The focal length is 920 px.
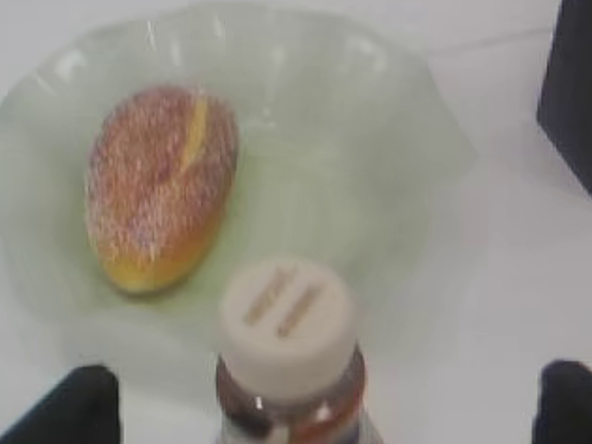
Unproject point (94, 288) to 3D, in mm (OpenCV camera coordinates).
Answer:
(-88, 29, 406)

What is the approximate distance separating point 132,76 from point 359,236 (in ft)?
0.47

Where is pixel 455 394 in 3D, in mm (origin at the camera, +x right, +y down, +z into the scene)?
(65, 70, 380)

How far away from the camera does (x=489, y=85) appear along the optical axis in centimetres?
50.6

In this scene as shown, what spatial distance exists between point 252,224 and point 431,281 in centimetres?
8.9

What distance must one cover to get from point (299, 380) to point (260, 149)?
279 millimetres

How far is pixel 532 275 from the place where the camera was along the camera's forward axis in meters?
0.42

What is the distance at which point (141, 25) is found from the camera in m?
0.47

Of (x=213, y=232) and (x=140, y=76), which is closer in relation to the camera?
(x=213, y=232)

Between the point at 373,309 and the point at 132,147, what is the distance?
0.13 metres

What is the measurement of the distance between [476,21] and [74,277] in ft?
0.94

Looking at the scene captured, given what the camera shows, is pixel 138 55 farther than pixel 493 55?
No

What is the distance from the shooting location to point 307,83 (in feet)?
1.56

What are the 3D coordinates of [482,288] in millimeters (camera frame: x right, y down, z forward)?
(83, 30, 415)

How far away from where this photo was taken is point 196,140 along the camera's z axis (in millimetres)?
405

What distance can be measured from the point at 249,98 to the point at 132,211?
122 millimetres

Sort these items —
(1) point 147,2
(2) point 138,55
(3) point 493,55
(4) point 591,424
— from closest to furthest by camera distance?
(4) point 591,424 < (2) point 138,55 < (3) point 493,55 < (1) point 147,2

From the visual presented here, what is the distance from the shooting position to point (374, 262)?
410 mm

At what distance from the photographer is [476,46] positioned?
0.53m

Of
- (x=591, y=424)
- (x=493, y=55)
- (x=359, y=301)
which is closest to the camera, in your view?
(x=591, y=424)

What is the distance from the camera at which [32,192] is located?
1.365ft

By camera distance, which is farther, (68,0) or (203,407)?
(68,0)

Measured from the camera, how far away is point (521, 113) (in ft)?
1.61
